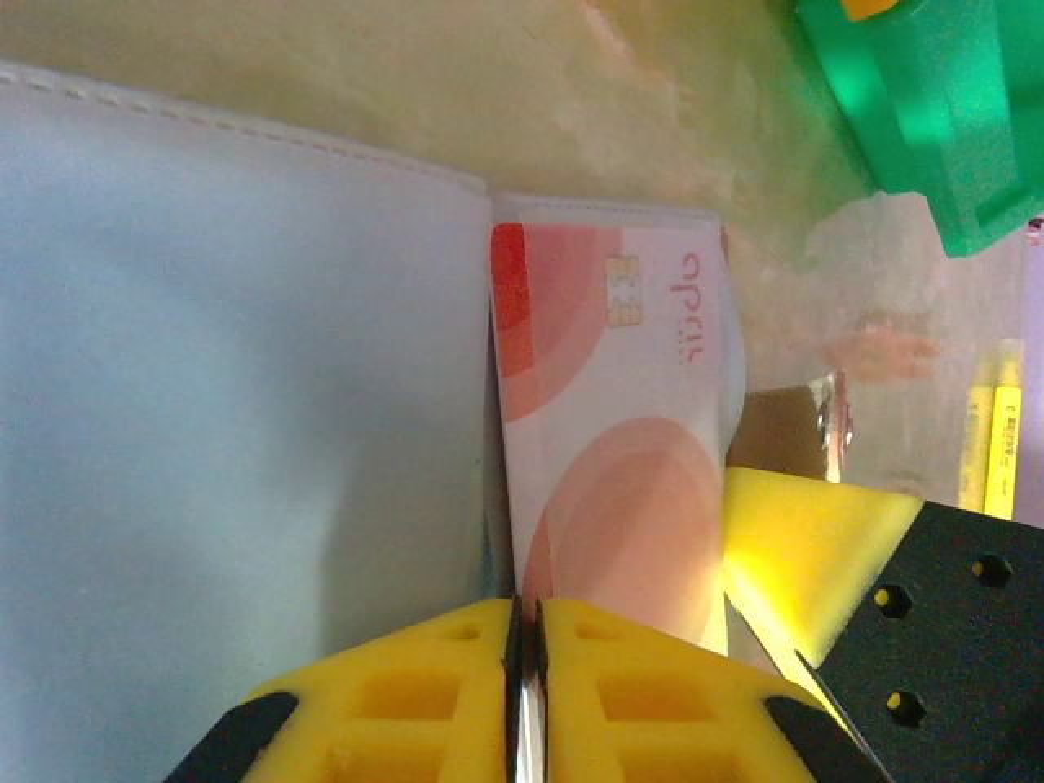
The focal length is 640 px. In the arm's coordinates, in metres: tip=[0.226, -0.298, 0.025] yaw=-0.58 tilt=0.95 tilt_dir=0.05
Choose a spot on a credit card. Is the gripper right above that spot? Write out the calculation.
Credit card: at (612, 441)
Where the gripper would land: (529, 591)
Offset right in the image ≈ 0.013 m
Offset up in the image ≈ 0.022 m
Image right, in the arm's axes = (cos(yaw), sin(yaw)) = (cos(-0.58), sin(-0.58)) = (0.836, -0.548)
Image up, in the arm's axes = (-sin(yaw), cos(yaw)) = (0.548, 0.836)
Move = offset right × image right + offset up × image up = 0.013 × (0.836, -0.548) + 0.022 × (0.548, 0.836) = (0.023, 0.011) m
Goal = tip + move = (0.226, -0.298) + (0.023, 0.011) = (0.249, -0.287) m
Distance to move = √(0.023² + 0.011²) = 0.025 m
Lined up (within 0.02 m)? 0.025 ≥ 0.02, so no
